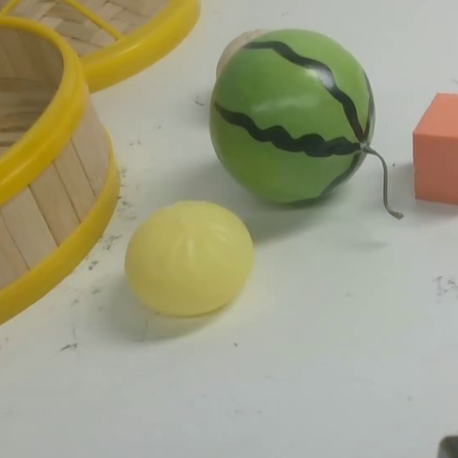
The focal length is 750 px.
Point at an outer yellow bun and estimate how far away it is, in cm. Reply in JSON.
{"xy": [188, 260], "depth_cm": 30.9}
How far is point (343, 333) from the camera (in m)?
0.310
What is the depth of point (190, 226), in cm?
31.4
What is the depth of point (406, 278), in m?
0.325
